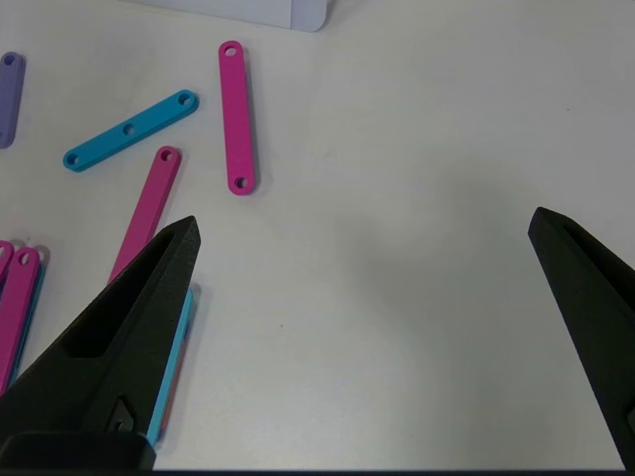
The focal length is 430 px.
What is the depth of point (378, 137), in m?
0.328
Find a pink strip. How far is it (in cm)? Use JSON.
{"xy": [168, 157], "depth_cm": 34.1}
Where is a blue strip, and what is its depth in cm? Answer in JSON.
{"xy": [180, 104], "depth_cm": 34.1}
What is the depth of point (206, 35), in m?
0.363
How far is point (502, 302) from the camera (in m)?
0.293
